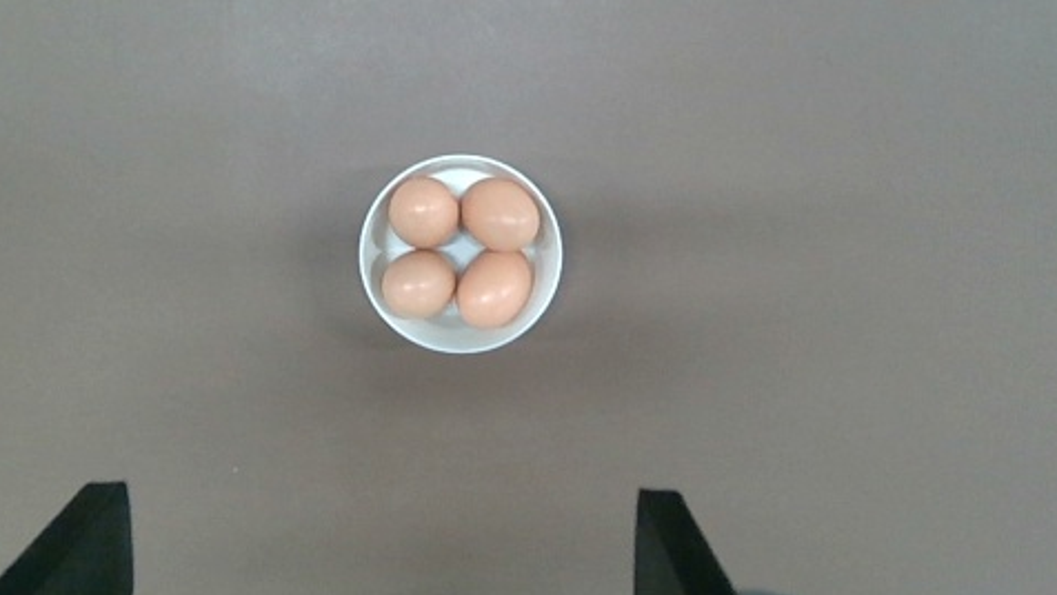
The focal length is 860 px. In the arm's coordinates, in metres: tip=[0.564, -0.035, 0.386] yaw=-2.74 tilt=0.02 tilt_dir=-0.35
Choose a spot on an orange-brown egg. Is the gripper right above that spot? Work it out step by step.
Orange-brown egg: pixel (420, 280)
Going straight down, the gripper lands at: (430, 235)
Gap right in the image ≈ -0.006 m
Gap up in the image ≈ -0.027 m
Image right, in the arm's axes = (cos(yaw), sin(yaw)) = (cos(-2.74), sin(-2.74)) = (-0.920, -0.391)
Image up, in the arm's axes = (-sin(yaw), cos(yaw)) = (0.391, -0.920)
Move = gap right · image right + gap up · image up = -0.006 · (-0.920, -0.391) + (-0.027) · (0.391, -0.920) = (-0.005, 0.027) m
New position = tip + move = (0.564, -0.035) + (-0.005, 0.027) = (0.559, -0.008) m
Distance to move = √((-0.005)² + 0.027²) = 0.027 m
Lined up (within 0.02 m)? 0.027 ≥ 0.02, so no
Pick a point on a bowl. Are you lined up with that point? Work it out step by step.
Bowl: pixel (445, 334)
Going straight down, the gripper lands at: (430, 235)
Gap right in the image ≈ 0.007 m
Gap up in the image ≈ -0.062 m
Image right, in the arm's axes = (cos(yaw), sin(yaw)) = (cos(-2.74), sin(-2.74)) = (-0.920, -0.391)
Image up, in the arm's axes = (-sin(yaw), cos(yaw)) = (0.391, -0.920)
Move = gap right · image right + gap up · image up = 0.007 · (-0.920, -0.391) + (-0.062) · (0.391, -0.920) = (-0.031, 0.054) m
New position = tip + move = (0.564, -0.035) + (-0.031, 0.054) = (0.533, 0.019) m
Distance to move = √((-0.031)² + 0.054²) = 0.062 m
Lined up (within 0.02 m)? 0.062 ≥ 0.02, so no
